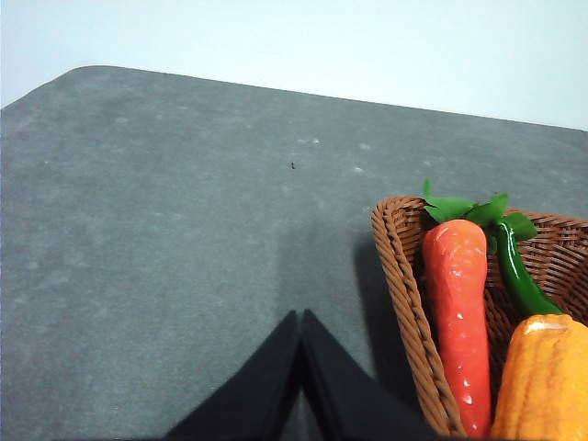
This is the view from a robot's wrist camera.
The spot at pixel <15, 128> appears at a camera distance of 46.3 centimeters.
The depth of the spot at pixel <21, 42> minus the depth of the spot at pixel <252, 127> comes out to 10.4 centimeters.
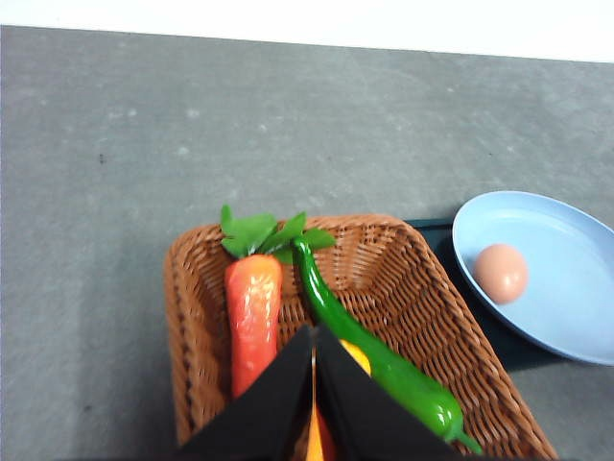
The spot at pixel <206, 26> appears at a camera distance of 65.2 centimeters.
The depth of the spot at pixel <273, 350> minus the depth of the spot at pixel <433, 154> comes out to -28.4 centimeters.
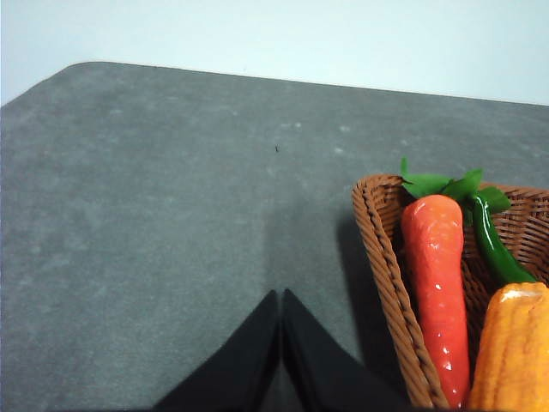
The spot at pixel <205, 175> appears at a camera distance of 41.1 centimeters.
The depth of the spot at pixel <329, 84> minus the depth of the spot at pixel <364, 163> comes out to 25.0 centimeters.
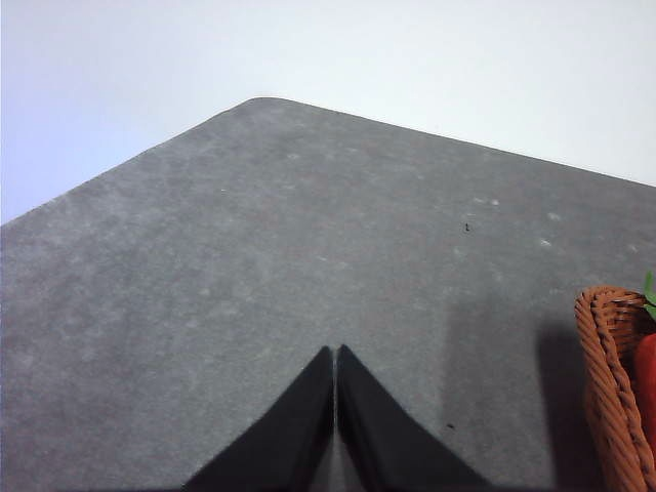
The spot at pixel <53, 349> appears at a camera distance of 27.0 centimeters.
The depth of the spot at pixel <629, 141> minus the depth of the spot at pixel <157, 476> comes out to 44.9 centimeters.
